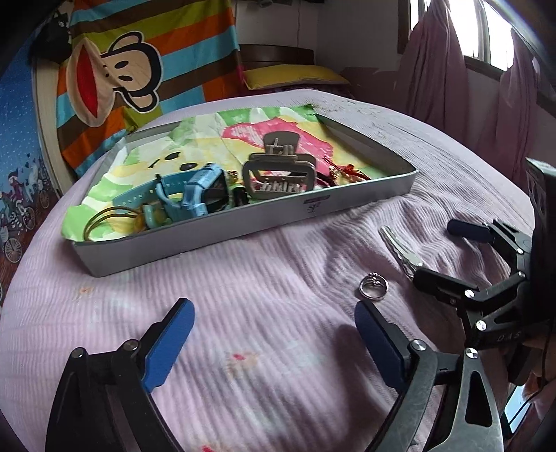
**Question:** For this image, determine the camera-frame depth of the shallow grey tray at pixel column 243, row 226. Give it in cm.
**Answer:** About 14.9 centimetres

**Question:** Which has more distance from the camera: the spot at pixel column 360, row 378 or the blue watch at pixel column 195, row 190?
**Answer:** The blue watch at pixel column 195, row 190

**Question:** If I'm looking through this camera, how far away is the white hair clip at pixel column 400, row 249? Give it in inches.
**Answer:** About 6.1 inches

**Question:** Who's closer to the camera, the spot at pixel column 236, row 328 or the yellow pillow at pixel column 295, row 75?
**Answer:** The spot at pixel column 236, row 328

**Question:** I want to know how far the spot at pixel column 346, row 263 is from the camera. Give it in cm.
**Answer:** About 15.6 centimetres

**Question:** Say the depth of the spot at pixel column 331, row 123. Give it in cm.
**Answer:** About 32.5 centimetres

